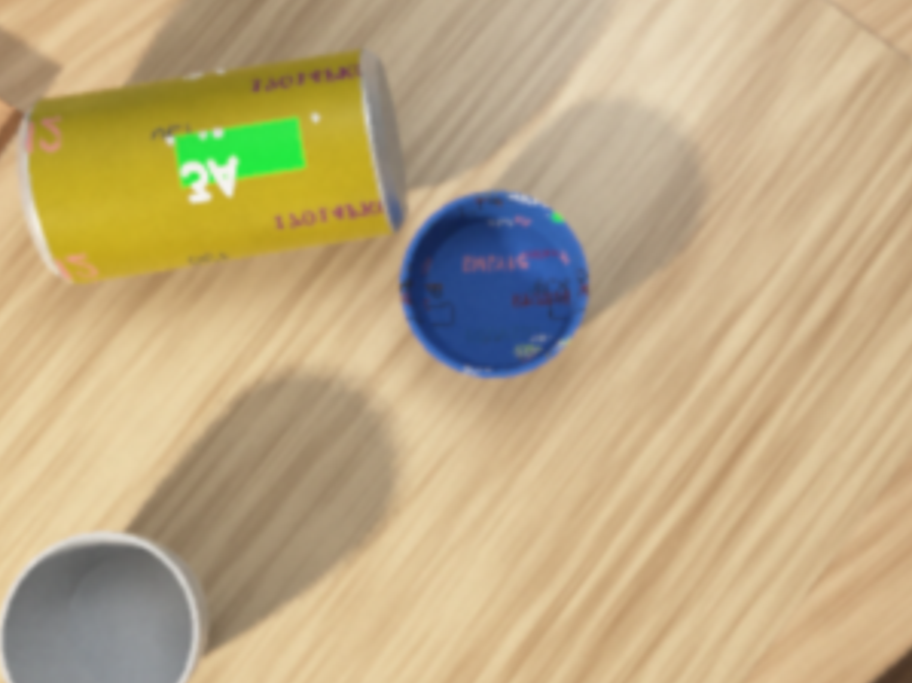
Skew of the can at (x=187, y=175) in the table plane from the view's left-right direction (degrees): 9
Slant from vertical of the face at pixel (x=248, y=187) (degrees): 61
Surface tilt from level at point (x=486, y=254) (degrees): 0
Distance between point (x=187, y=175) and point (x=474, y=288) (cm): 11
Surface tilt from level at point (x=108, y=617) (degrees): 0
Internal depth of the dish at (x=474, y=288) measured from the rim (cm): 2
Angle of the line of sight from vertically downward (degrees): 7
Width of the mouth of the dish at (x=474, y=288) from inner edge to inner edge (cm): 6
